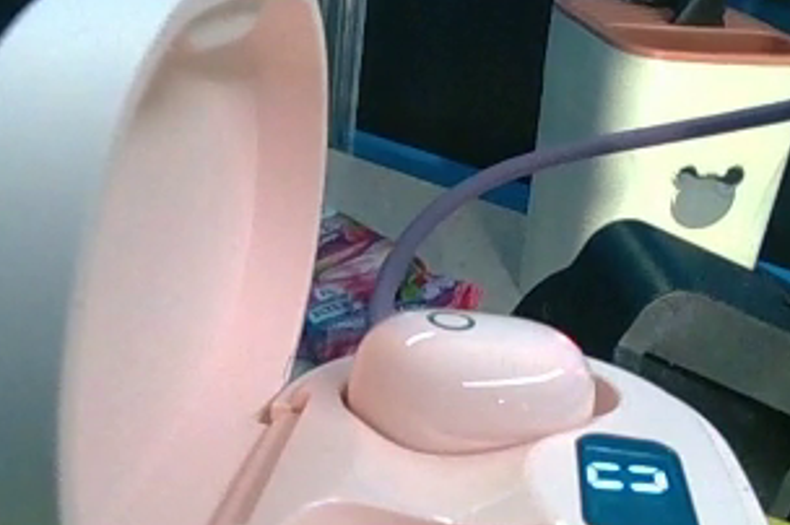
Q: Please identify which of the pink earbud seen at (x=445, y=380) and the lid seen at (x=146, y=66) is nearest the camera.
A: lid
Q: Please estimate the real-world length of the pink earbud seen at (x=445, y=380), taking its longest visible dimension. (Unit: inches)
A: 0.8
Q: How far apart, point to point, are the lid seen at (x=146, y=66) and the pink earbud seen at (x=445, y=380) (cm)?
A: 3.9
